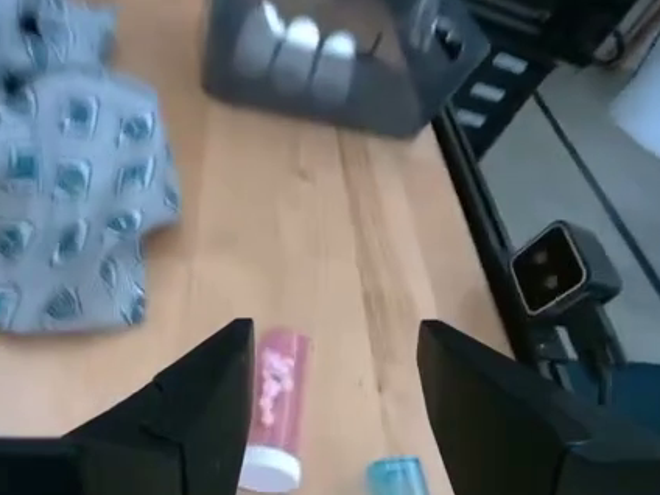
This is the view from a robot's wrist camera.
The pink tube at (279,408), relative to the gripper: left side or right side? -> Left.
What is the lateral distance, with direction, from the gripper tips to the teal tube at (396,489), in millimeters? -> Right by 32 mm.
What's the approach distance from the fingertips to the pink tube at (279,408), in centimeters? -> 6.6 cm.
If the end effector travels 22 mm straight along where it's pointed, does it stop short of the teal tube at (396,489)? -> Yes.
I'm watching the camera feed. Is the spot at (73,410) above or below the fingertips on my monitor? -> Below.
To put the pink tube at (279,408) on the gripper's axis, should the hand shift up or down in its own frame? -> Down.
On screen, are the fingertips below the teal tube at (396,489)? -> No.
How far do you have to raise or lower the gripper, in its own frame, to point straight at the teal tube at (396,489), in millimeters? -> Down by 95 mm.
